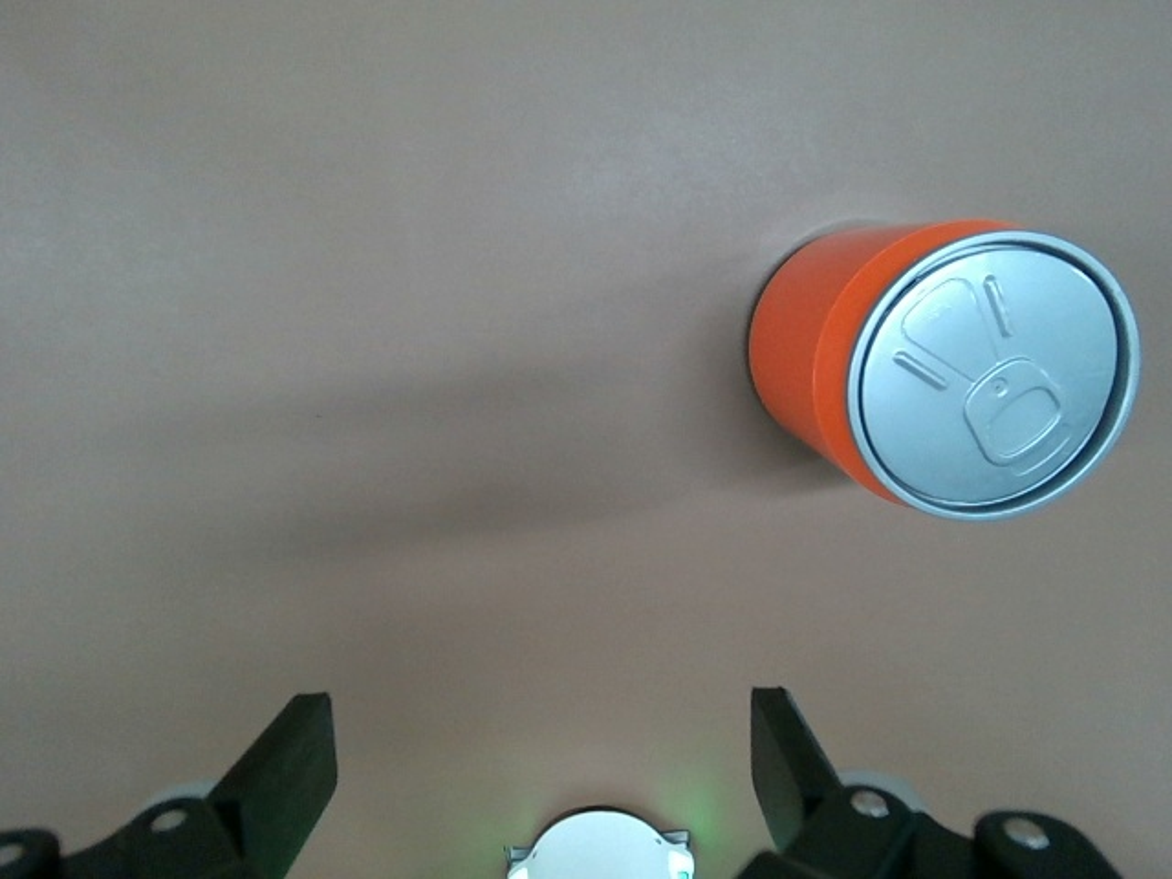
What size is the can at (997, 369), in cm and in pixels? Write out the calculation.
Physical size ≈ 24.1 cm
Endpoints: (751, 369), (1138, 369)
Size in pixels = 1138 - 751 = 387 px
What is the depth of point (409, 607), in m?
0.633
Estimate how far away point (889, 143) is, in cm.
54.6
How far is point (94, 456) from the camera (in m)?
0.592
